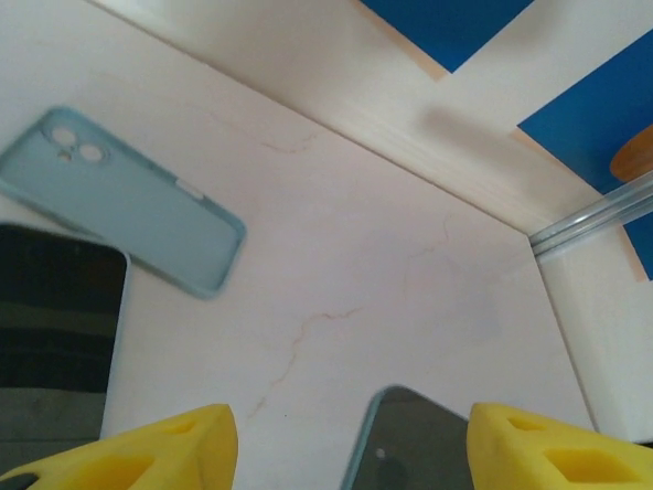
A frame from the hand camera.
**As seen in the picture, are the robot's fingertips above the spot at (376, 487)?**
Yes.

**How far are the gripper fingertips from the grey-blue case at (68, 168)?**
26.8 centimeters.

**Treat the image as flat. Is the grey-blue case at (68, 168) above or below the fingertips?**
Above.

